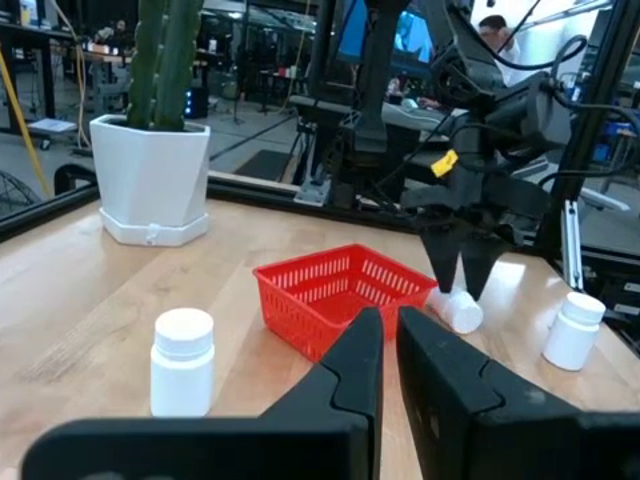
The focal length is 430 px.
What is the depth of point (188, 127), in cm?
57.1
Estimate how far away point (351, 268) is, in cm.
49.8
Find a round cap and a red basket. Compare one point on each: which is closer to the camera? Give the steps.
Round cap: pixel (184, 324), depth ≈ 27.8 cm
Red basket: pixel (320, 286), depth ≈ 46.8 cm
Depths: 27.8 < 46.8
Answer: round cap
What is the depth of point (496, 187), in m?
0.436
